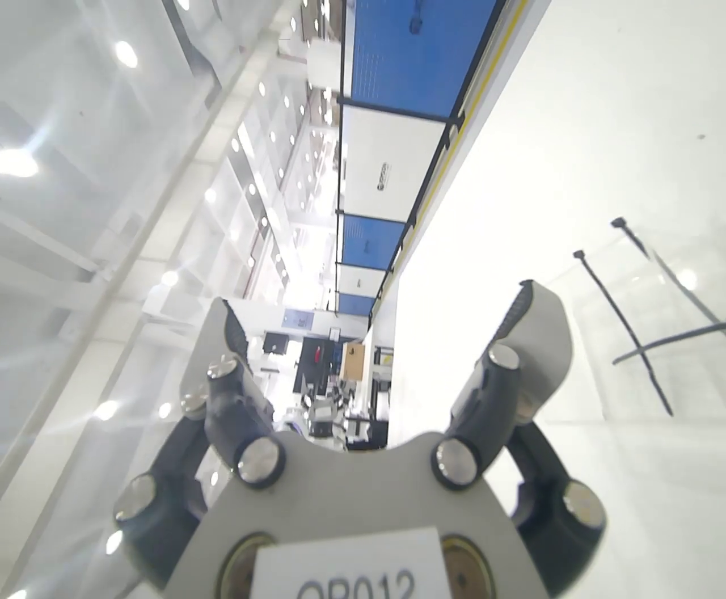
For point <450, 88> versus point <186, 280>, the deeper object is point <186, 280>.
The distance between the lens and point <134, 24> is 4.33 m.
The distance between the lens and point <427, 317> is 0.58 m.
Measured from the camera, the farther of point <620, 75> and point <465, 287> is point <465, 287>.
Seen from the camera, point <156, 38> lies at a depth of 4.71 m.
